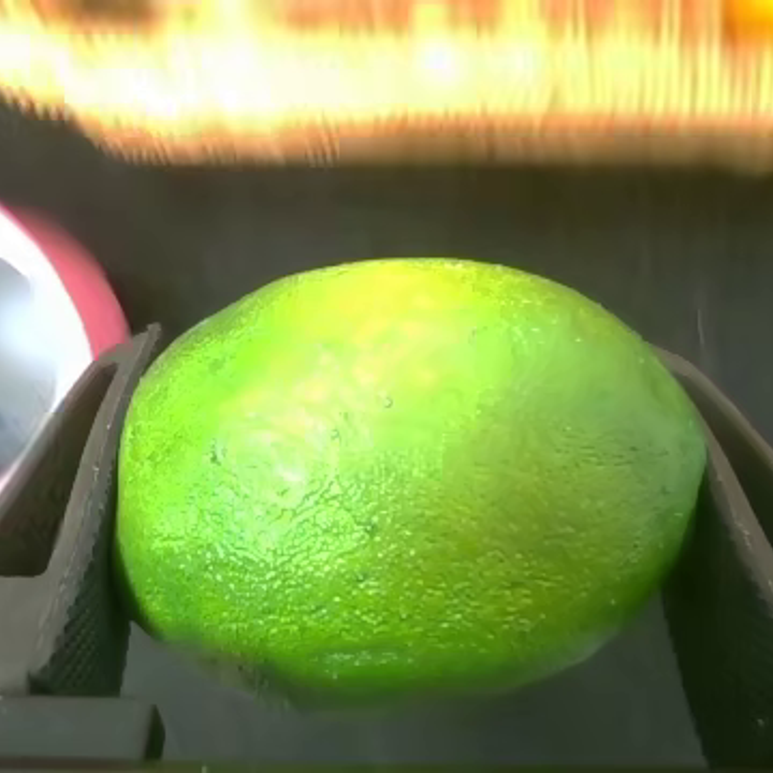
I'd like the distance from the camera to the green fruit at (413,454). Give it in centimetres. 8 cm.
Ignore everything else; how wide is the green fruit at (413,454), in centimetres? 5 cm.
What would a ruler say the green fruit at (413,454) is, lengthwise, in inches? 3 in.
